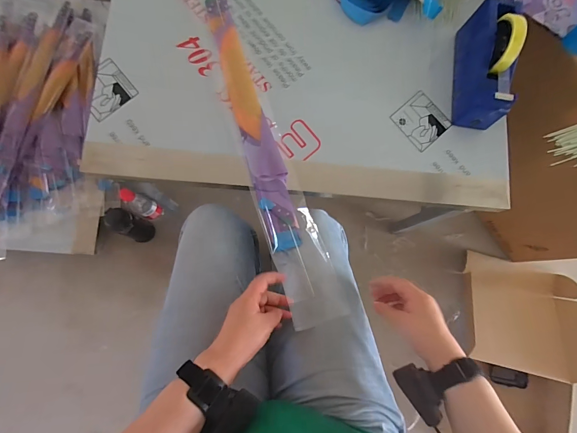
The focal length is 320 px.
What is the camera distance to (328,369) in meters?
0.441

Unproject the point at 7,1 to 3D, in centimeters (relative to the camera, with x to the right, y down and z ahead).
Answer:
(-79.5, -60.6, 91.9)

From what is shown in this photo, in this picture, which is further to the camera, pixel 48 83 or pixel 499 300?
pixel 499 300

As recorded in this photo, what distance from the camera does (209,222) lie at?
1.745ft

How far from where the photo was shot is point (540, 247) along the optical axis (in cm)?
92.3

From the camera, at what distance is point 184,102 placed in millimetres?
608

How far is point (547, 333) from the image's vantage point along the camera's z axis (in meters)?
0.979

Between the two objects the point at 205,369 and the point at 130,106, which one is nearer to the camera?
the point at 205,369

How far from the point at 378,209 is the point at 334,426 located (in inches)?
28.56

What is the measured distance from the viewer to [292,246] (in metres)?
0.516

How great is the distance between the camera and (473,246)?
3.449 ft

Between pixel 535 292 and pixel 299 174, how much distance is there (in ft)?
3.075

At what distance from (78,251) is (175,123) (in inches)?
20.24

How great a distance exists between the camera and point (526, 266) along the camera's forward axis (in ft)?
3.402

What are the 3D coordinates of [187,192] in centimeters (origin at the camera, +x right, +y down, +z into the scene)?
(-31.3, -7.3, 99.9)

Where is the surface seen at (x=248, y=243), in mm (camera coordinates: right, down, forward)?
(-70, 47, 557)

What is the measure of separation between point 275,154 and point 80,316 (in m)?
0.794

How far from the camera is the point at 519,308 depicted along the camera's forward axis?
1.021 metres

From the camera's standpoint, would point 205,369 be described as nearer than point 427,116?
Yes

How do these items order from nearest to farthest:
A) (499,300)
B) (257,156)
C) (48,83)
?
1. (257,156)
2. (48,83)
3. (499,300)

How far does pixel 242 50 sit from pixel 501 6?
45.7cm

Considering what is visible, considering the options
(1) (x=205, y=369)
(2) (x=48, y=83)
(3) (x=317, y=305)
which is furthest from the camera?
(2) (x=48, y=83)

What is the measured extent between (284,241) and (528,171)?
679mm
